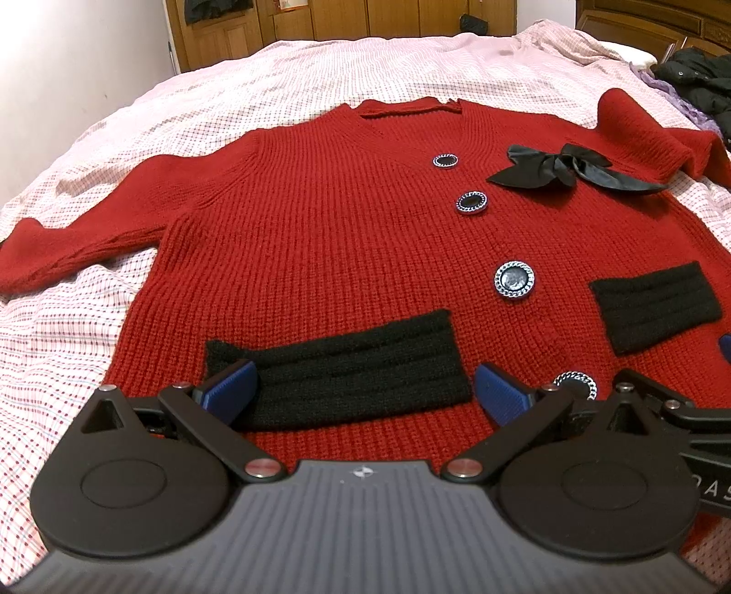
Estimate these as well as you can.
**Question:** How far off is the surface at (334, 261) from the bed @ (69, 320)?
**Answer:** Approximately 19.4 centimeters.

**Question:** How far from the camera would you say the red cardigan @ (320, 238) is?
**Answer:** Approximately 21.6 centimeters.

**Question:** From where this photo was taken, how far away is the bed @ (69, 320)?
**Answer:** Approximately 17.3 centimeters.

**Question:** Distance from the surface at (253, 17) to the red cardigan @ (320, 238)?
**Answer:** Approximately 338.9 centimeters.

